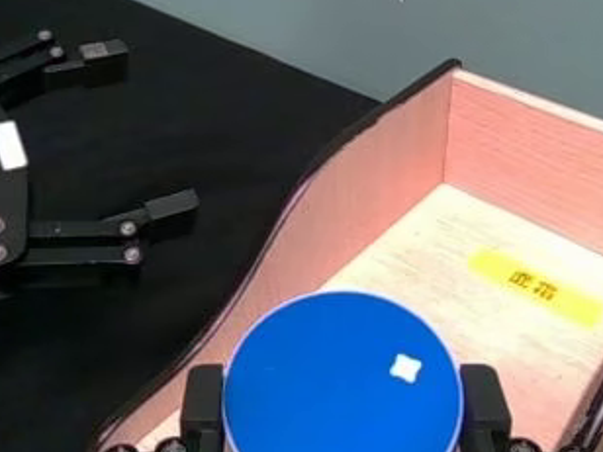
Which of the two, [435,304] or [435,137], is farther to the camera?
[435,137]

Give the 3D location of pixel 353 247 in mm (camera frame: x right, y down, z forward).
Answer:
(19, 7, 287)

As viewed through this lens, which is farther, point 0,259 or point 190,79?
point 190,79

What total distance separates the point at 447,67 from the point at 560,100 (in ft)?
0.586

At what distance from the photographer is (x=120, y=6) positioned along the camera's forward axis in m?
0.660

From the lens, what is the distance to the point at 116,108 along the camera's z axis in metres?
0.535

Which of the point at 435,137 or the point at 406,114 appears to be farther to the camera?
the point at 435,137

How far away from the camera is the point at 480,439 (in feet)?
0.483

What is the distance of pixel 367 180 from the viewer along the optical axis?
275mm

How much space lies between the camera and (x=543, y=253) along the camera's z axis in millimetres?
289

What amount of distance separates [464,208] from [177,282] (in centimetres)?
16.4

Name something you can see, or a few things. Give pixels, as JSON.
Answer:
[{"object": "bright-blue lid", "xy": [341, 404]}]

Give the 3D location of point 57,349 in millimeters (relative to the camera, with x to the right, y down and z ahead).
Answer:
(-116, 58, 374)

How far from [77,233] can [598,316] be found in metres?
0.178

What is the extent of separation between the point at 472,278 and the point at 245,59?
0.351 m

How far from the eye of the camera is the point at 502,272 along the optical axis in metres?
0.283

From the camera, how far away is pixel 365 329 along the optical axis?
0.161 metres

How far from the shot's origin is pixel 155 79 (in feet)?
1.852
